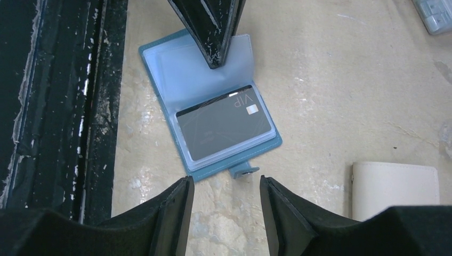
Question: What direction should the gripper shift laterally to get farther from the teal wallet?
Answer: Right.

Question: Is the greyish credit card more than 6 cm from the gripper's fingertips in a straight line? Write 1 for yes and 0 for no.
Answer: 1

